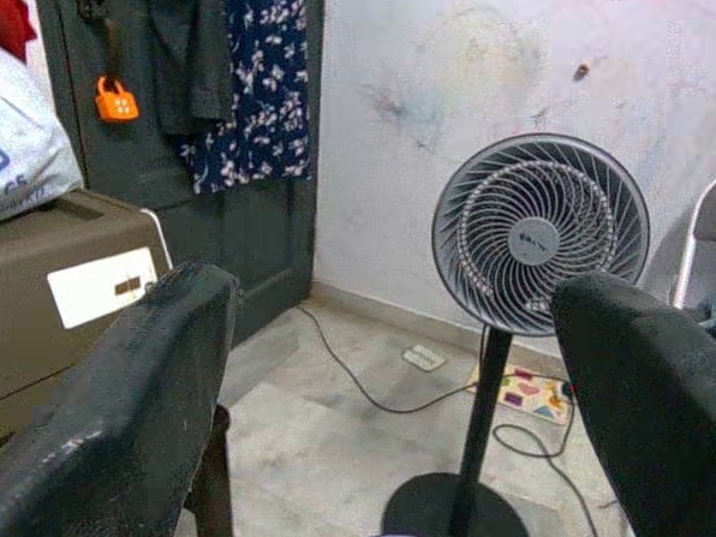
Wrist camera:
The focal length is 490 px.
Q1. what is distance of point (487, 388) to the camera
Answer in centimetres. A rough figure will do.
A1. roughly 83 centimetres

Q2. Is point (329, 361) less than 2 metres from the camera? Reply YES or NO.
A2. YES

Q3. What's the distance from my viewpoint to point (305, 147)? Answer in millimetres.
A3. roughly 1353 millimetres

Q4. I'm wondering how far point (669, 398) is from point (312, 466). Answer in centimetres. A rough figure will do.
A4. roughly 114 centimetres

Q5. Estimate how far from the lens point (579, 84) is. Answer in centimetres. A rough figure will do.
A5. roughly 119 centimetres

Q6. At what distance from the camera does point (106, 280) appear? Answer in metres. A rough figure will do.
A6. roughly 0.45 metres

